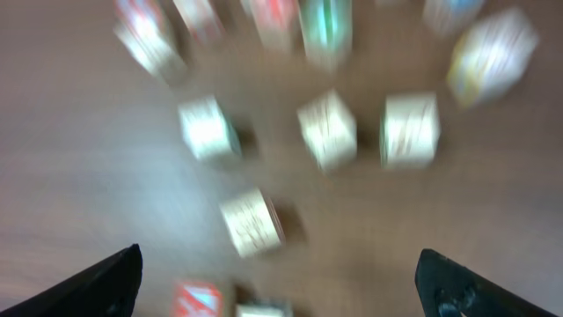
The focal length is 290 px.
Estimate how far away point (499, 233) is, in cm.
19.3
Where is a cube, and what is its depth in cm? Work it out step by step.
Position in the image: (409, 135)
Opposite edges: (381, 130), (439, 130)
Apparent size = 439 − 381 = 58 px
Actual size ≈ 3.9 cm
Depth = focal length × actual size / apparent size = 290 × 3.9 / 58 = 19.5 cm
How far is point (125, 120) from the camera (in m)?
0.281
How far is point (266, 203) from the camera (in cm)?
20.2
